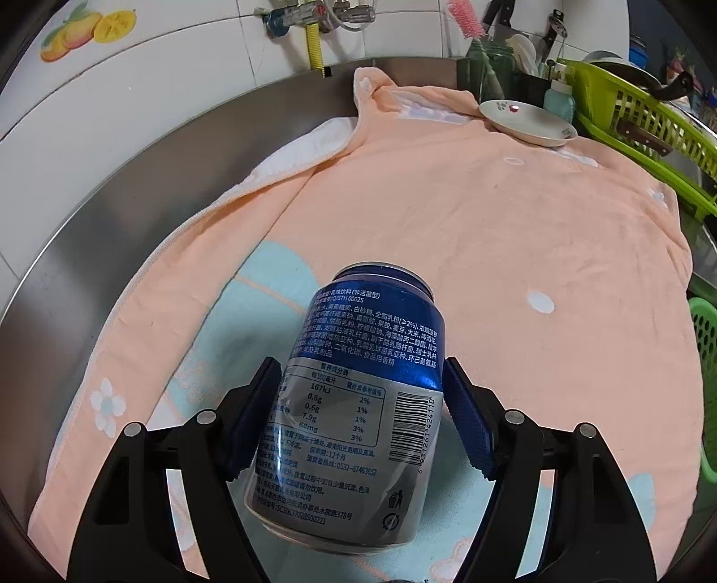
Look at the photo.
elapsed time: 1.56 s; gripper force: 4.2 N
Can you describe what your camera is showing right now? A blue and silver can sits between two black gripper fingers above a peach cloth, with kitchen items such as a plate and a green basket behind it.
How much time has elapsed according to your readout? The elapsed time is 1.56 s.
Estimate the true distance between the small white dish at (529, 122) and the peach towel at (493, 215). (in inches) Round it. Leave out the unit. 13
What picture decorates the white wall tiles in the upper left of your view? Yellow and orange fruit
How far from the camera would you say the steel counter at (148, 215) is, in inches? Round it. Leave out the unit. 7
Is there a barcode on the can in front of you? Yes, there is.
